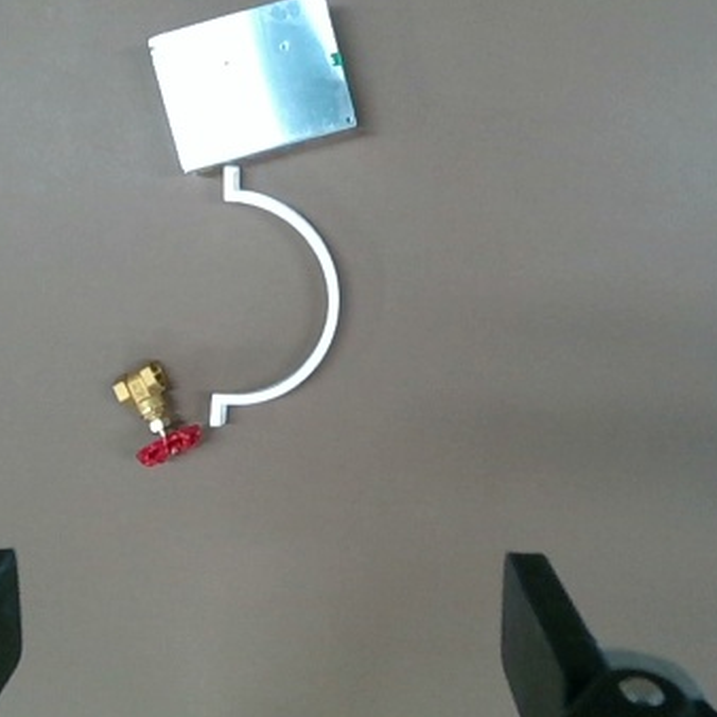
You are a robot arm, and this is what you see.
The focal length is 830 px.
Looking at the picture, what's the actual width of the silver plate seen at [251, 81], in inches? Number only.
5.1

